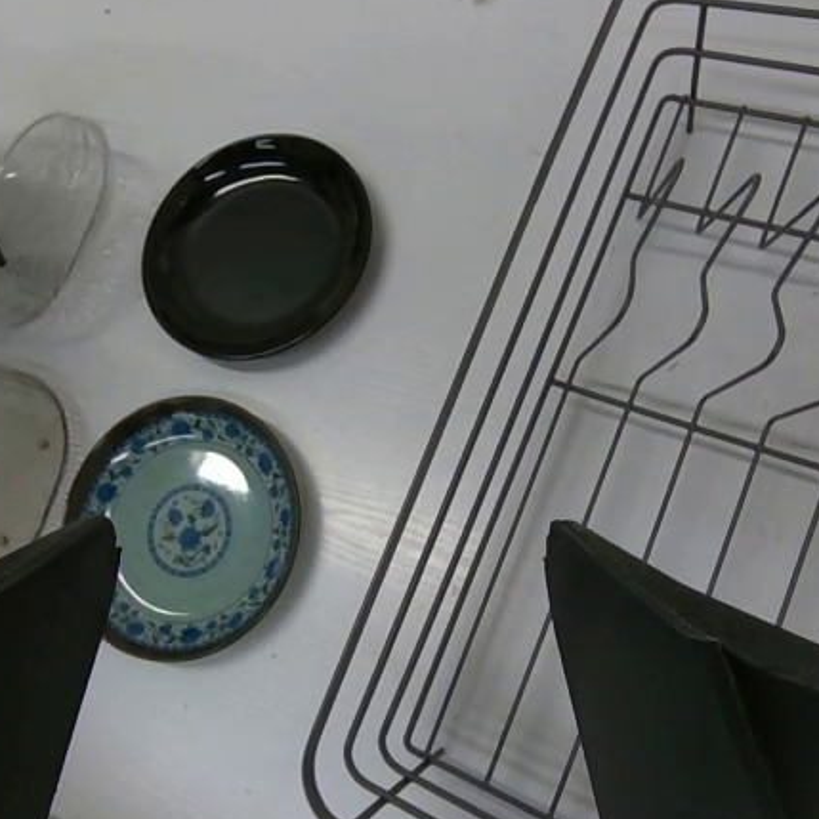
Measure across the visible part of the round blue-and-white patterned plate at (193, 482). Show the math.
Physical span ≈ 14.6 cm
Opposite edges: (151, 407), (229, 642)
Span in pixels = √((229 − 151)² + (642 − 407)²) = 248 px
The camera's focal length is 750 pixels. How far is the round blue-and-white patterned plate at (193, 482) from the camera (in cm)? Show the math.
Depth = focal length × physical span / span in pixels = 750 × 14.6 / 248 = 44.2 cm
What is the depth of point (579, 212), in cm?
41.5
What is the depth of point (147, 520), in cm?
43.8
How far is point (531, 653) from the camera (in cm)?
36.5
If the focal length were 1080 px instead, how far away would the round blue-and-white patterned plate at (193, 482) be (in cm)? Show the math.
Depth = focal length × physical span / span in pixels = 1080 × 14.6 / 248 = 63.6 cm
